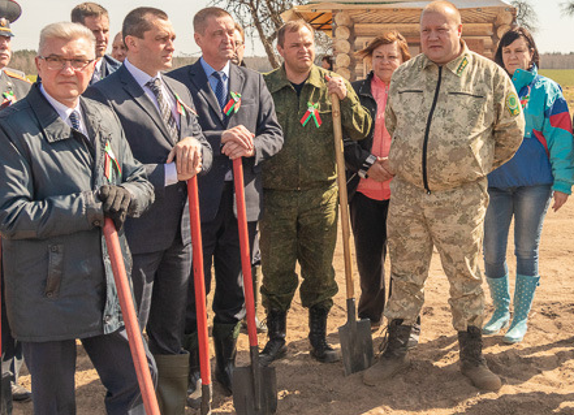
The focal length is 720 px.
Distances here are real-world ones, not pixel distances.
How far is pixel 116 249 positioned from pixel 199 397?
1949mm

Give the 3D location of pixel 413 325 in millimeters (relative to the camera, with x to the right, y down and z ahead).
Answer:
(931, 873, 5235)

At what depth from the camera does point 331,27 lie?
15.4 m

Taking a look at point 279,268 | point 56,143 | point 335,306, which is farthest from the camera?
point 335,306

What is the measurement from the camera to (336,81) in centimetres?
501

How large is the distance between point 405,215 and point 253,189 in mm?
1039

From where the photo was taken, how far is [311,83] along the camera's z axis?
202 inches

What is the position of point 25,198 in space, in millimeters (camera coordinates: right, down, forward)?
(-1064, -37, 2996)

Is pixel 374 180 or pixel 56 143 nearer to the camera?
pixel 56 143

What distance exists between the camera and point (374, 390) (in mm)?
4829

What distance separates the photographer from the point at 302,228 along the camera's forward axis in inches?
206

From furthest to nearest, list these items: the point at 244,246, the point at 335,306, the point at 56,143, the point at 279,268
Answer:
the point at 335,306, the point at 279,268, the point at 244,246, the point at 56,143

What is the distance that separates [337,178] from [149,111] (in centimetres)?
181

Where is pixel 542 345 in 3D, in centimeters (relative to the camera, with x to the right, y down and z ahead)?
(199, 108, 548)

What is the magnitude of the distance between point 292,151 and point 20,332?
2.47m

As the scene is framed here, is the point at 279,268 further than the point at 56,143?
Yes

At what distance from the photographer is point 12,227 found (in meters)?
2.93

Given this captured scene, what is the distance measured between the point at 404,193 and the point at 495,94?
0.88 m

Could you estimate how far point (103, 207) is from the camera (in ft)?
9.94

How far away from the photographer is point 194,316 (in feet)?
15.3

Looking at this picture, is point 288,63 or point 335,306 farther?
point 335,306

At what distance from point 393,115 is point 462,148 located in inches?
26.4

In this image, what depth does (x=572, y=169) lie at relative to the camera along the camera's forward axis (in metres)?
5.27
